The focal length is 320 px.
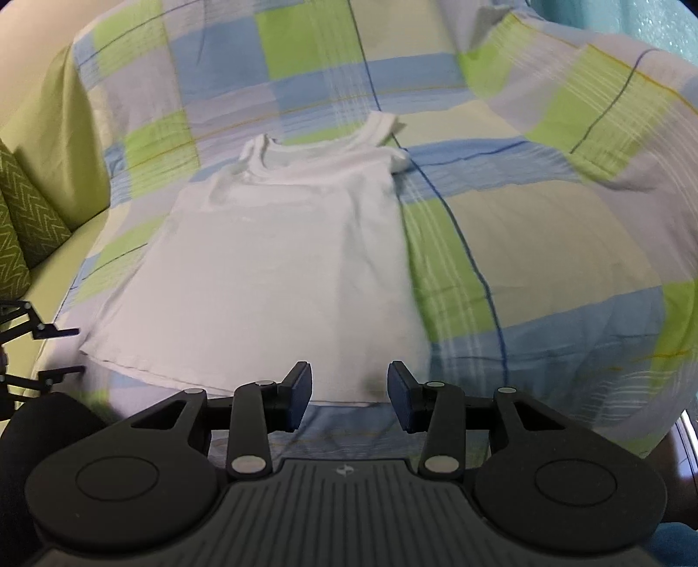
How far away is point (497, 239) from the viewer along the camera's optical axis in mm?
268

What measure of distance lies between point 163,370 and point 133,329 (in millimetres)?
80

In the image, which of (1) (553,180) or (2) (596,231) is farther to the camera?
(1) (553,180)

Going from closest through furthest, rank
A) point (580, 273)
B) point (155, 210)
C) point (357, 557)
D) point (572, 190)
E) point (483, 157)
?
point (357, 557)
point (580, 273)
point (572, 190)
point (483, 157)
point (155, 210)

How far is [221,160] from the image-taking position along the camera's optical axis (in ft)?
1.823

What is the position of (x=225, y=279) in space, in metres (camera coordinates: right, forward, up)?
(-0.123, 0.305, 0.022)

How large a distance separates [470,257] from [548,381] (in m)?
0.125

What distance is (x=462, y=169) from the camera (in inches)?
13.57

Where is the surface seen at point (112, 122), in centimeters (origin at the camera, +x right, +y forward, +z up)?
(-52.2, 49.4, 39.2)

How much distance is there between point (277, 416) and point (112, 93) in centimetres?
77.0

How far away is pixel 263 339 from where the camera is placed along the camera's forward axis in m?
0.256

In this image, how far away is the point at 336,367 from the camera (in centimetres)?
23.7

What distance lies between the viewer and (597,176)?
0.282 m

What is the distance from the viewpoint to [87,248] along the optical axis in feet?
1.785

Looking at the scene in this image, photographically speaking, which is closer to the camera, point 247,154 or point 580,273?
point 580,273

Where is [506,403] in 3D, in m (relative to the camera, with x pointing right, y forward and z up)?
(0.044, 0.081, -0.029)

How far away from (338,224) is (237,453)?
0.272 metres

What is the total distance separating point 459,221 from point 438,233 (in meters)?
0.027

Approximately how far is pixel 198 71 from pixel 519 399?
27.57 inches

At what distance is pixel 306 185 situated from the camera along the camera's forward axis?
0.390 m

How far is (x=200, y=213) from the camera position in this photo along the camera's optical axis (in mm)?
416

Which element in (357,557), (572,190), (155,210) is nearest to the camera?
(357,557)
